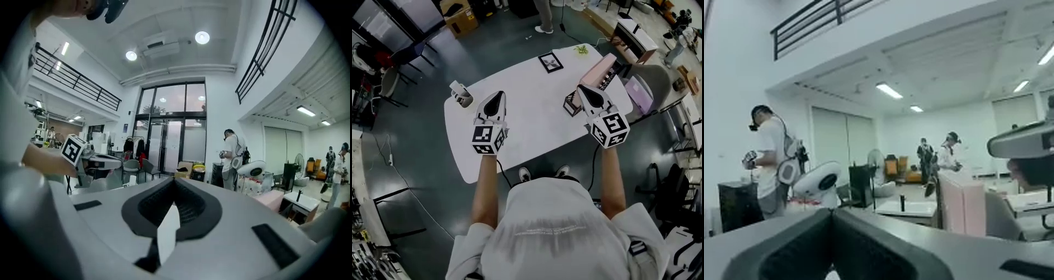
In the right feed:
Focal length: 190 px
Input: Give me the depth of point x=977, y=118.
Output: Roughly 6.071m.
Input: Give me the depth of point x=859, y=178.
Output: Roughly 4.652m.
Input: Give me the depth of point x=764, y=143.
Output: Roughly 1.346m.
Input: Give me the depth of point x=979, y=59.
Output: Roughly 3.337m.
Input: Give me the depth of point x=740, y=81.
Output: Roughly 2.455m.
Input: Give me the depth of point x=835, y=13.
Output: Roughly 2.460m.
